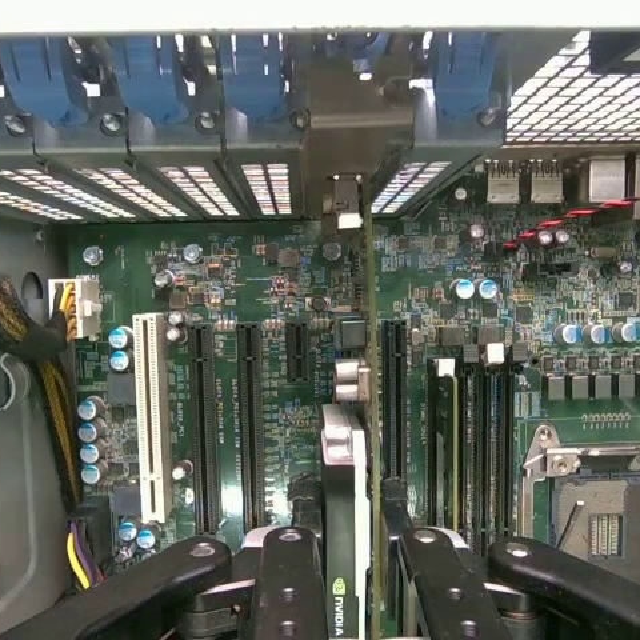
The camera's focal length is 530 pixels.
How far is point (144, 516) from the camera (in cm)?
21.2
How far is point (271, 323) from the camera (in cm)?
22.3
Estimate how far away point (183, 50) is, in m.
0.10
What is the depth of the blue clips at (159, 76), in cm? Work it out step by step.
Physical size ≈ 1.2 cm
Edge pixels: (119, 86), (181, 71)
Size in pixels = √((181 - 119)² + (86 - 71)²) = 64 px
Depth = focal length · physical size / size in pixels = 530 · 1.2 / 64 = 9.9 cm
